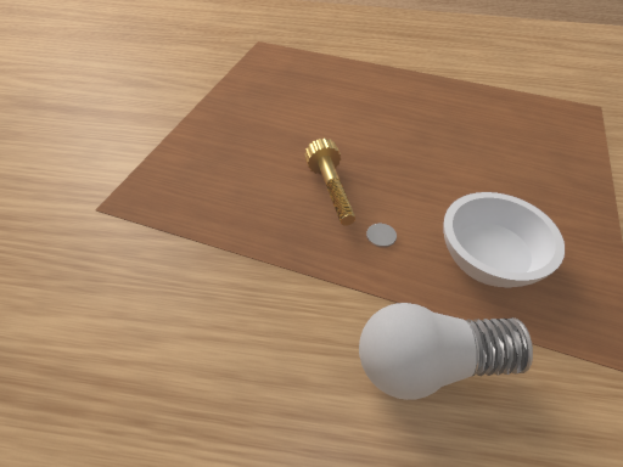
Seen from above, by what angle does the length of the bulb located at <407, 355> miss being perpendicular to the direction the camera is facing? 3 deg
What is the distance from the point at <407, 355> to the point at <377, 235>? 10.3 cm
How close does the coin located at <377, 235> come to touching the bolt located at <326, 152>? 1.2 cm
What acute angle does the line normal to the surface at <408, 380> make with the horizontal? 28 deg
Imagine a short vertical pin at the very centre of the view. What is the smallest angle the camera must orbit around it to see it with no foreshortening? 49 deg
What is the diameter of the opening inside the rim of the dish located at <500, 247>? 5.7 cm
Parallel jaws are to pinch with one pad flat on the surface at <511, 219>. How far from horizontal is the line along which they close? 27 deg
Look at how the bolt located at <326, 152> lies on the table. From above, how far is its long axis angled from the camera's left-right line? 77 deg
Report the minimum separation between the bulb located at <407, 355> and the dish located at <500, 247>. 2.6 cm
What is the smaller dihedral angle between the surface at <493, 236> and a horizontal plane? 0 deg
